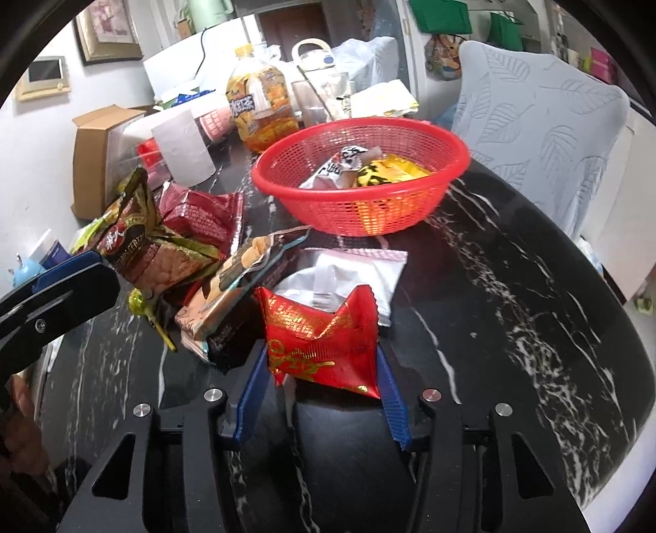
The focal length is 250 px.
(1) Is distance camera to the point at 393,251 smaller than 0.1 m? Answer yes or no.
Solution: no
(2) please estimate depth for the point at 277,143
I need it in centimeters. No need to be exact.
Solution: 22 cm from the camera.
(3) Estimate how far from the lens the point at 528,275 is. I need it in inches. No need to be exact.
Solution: 5 in, roughly.
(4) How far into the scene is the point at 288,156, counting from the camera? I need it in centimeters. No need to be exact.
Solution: Somewhere near 23 cm.
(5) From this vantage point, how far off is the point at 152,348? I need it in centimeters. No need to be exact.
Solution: Estimated at 16 cm.
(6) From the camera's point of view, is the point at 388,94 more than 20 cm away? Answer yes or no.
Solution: yes
